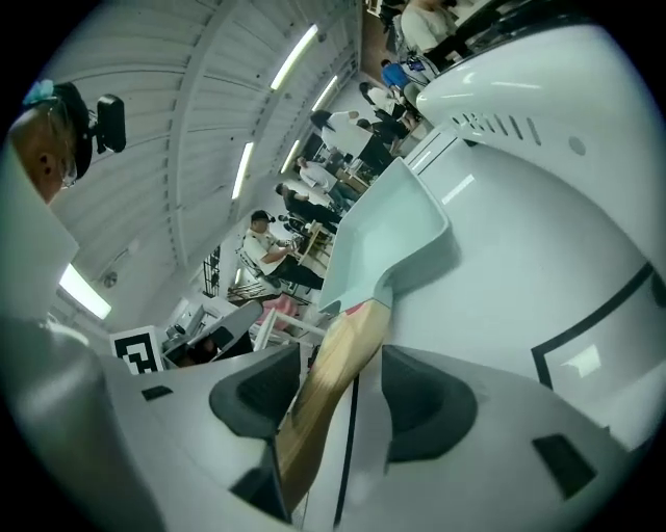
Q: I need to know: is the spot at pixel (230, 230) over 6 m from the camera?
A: No.
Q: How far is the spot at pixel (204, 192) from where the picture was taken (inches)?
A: I'd estimate 93.8 in.
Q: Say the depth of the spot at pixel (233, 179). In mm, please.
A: Close to 3097 mm.
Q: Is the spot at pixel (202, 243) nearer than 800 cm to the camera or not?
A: Yes.
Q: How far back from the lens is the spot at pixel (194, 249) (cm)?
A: 301.2 cm.
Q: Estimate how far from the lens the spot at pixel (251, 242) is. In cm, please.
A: Roughly 184.2 cm.
